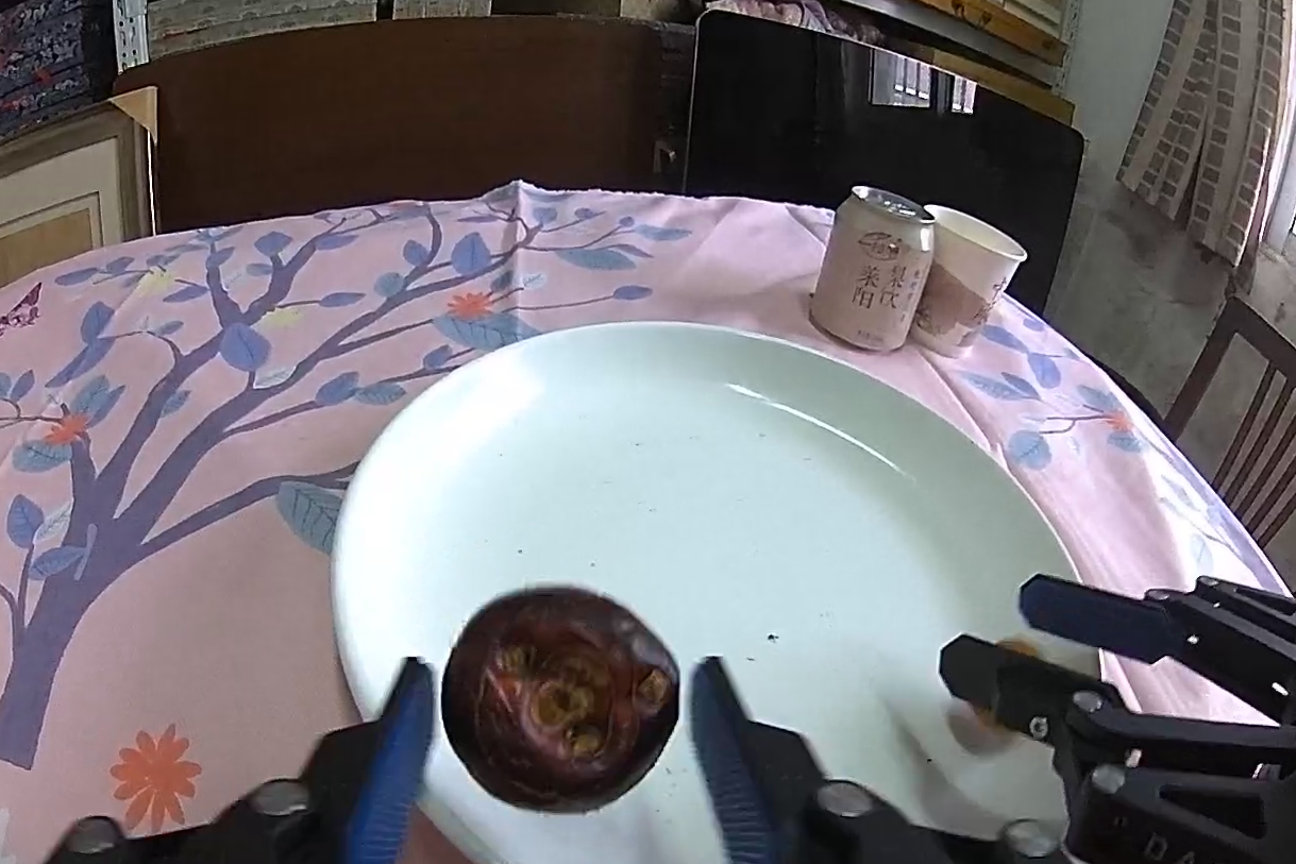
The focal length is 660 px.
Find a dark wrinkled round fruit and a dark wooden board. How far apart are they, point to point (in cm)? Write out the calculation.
Dark wrinkled round fruit: pixel (560, 699), depth ≈ 10.5 cm
Dark wooden board: pixel (400, 112), depth ≈ 85.6 cm
Difference in the image plane ≈ 70.0 cm
Depth difference = 85.6 − 10.5 = 75.1 cm
Straight-line distance = √(difference in the image plane² + depth difference²) = √(70.0² + 75.1²) = 102.7 cm
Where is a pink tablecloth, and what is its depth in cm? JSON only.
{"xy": [69, 473], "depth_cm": 23.5}
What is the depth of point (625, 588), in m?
0.208
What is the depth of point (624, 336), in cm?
27.4
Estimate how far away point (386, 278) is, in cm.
36.7
